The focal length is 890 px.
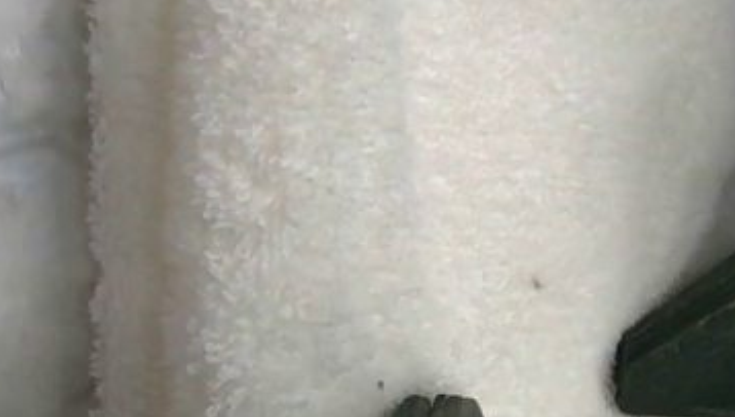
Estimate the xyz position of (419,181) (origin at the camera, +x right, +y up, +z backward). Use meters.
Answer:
(0.009, 0.004, -0.145)

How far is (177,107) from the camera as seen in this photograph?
0.12 meters

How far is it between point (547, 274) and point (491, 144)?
0.03 meters

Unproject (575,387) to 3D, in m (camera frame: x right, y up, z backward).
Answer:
(0.041, -0.035, -0.171)

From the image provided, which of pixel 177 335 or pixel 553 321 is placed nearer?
pixel 177 335

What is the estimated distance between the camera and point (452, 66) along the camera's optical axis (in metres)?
0.15

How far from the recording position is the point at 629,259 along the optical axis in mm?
180

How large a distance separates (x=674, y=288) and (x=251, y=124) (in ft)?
0.36

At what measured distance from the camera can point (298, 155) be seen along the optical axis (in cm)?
12.9

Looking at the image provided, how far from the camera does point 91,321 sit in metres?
0.12

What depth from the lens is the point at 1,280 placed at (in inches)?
4.37

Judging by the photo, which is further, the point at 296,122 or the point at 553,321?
the point at 553,321

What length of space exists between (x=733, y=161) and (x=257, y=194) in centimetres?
12.8

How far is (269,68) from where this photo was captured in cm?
12.5

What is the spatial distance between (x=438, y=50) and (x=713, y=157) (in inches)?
3.32

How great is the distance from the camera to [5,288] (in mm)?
111

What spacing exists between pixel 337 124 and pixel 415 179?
0.059 ft

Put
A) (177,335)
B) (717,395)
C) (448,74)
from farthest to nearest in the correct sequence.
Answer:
(717,395), (448,74), (177,335)

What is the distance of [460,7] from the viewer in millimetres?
151

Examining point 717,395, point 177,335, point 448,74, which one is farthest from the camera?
point 717,395

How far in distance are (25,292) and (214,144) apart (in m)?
0.03

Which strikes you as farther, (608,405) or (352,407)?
(608,405)

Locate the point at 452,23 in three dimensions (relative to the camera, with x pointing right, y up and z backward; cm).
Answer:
(1.5, 3.0, -15.1)
